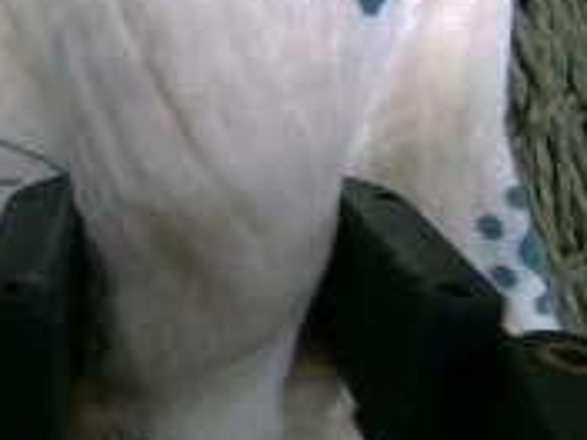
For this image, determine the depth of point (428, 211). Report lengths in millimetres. 113
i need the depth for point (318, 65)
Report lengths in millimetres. 83
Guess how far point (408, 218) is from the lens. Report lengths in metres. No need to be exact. 0.09
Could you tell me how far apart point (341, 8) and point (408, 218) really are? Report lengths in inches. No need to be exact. 1
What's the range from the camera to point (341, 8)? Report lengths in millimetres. 84
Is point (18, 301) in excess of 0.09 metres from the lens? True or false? False.
